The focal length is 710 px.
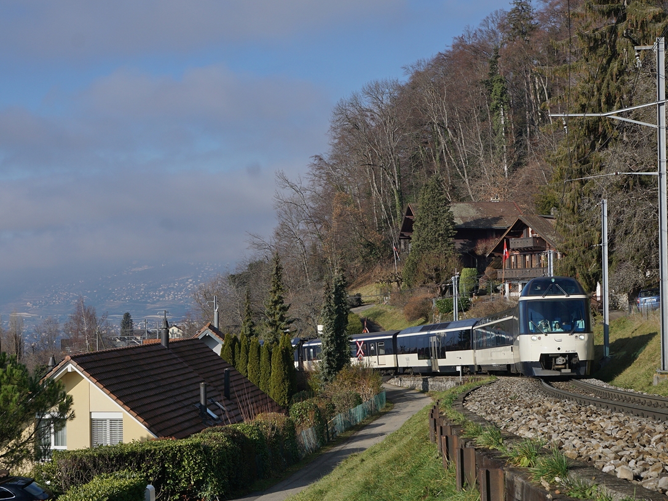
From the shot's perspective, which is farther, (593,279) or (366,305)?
(366,305)

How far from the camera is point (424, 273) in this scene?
66.9 meters

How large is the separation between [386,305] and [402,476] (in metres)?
59.6

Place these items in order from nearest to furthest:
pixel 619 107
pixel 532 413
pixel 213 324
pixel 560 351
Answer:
pixel 532 413, pixel 560 351, pixel 619 107, pixel 213 324

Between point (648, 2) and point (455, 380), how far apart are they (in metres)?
21.3

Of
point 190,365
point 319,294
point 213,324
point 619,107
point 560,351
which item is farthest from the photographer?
point 319,294

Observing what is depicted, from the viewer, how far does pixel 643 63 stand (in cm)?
3591

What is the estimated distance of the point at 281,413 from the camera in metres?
30.0

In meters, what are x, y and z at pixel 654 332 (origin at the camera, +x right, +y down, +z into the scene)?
(11.94, 3.07, 27.36)

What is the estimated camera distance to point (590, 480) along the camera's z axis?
5789 millimetres

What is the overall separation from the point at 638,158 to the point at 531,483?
96.0 feet

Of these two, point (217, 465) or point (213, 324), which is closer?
point (217, 465)

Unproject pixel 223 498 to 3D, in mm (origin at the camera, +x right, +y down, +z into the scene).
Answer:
(-2930, 6580, 18809)

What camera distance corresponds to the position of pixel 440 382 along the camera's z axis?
132 feet

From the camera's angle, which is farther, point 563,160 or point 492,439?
point 563,160

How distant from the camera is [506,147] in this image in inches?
3110

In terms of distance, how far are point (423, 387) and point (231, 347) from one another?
1156 centimetres

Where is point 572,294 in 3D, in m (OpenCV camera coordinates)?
(7.79, 1.45, 23.79)

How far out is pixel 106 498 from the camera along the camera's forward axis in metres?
12.5

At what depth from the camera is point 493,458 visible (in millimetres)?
7197

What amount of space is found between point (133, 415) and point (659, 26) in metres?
28.6

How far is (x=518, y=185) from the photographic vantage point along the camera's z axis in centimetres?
7539

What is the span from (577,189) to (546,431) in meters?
35.0
